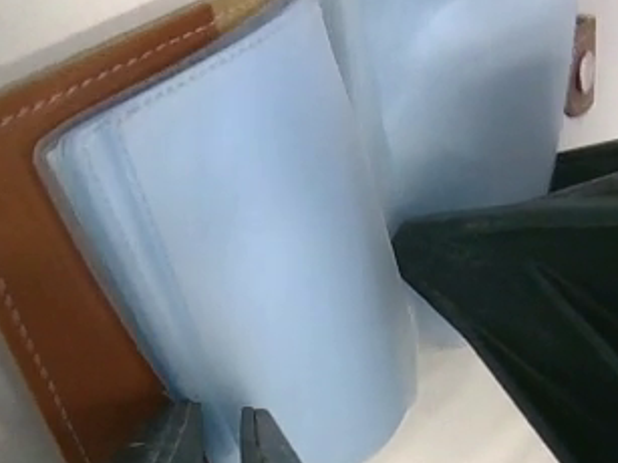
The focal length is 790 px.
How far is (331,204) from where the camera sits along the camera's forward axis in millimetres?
160

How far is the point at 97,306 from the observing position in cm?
13.5

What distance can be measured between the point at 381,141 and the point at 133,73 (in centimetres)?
6.0

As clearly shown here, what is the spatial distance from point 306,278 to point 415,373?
0.193ft

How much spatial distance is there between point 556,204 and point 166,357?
0.082m

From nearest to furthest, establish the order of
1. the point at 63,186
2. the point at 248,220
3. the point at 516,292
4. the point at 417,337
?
the point at 63,186, the point at 248,220, the point at 516,292, the point at 417,337

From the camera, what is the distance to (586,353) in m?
0.160

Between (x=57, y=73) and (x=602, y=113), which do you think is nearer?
(x=57, y=73)

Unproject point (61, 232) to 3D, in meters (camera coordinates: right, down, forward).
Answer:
(-0.041, 0.000, 0.128)

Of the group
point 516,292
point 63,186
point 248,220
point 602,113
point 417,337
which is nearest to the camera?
point 63,186

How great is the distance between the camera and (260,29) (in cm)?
14.4

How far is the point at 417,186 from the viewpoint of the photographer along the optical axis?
0.602ft

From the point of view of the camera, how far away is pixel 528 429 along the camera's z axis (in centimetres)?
27.7

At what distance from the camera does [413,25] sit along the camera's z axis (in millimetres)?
170

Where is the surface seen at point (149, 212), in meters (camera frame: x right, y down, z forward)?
(-0.026, -0.003, 0.130)

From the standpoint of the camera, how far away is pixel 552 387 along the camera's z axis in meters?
0.167

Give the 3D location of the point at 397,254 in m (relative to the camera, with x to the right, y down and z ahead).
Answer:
(0.020, 0.006, 0.186)

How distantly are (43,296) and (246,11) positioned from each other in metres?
0.065

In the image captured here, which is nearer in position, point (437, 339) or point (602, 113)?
point (437, 339)

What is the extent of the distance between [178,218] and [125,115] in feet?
0.065

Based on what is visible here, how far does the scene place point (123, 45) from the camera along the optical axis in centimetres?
13.5

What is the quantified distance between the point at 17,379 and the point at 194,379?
32mm

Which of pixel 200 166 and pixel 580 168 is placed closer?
pixel 200 166
